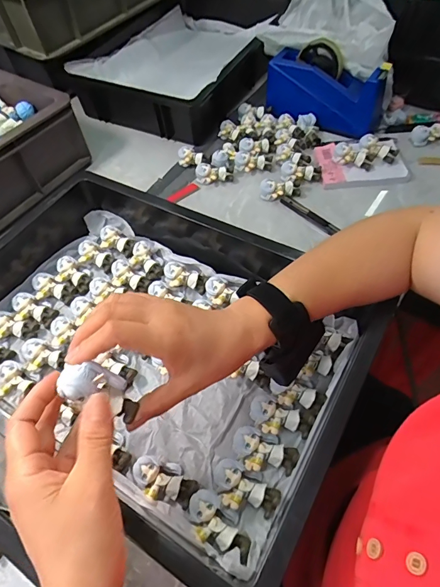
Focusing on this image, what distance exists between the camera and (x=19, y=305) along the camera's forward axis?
47.7 centimetres

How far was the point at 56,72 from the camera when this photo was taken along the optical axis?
26.44 inches

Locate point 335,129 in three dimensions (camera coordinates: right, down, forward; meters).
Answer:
(0.181, -0.256, 0.589)

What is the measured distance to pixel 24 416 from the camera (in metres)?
0.237

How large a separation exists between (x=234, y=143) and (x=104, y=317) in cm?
45.2

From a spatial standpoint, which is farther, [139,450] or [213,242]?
[213,242]

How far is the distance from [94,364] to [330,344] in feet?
0.870

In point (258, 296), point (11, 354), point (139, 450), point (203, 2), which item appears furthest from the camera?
point (203, 2)

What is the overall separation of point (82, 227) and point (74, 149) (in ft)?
0.510

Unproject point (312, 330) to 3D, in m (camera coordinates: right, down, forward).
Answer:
(0.085, 0.034, 0.349)

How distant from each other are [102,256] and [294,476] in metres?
0.362

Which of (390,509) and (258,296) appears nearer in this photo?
(390,509)

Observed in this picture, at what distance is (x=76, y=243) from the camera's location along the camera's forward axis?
534 millimetres

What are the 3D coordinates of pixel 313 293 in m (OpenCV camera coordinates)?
(0.080, 0.000, 0.324)

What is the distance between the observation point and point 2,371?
421 millimetres

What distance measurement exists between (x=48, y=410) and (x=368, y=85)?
21.64 inches

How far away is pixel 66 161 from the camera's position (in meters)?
0.613

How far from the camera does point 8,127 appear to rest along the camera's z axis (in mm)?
598

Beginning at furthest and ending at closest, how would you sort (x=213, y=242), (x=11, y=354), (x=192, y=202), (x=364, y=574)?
(x=192, y=202) > (x=213, y=242) > (x=11, y=354) > (x=364, y=574)

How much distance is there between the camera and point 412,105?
562 millimetres

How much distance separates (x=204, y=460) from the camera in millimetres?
380

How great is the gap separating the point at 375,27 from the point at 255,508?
576 millimetres
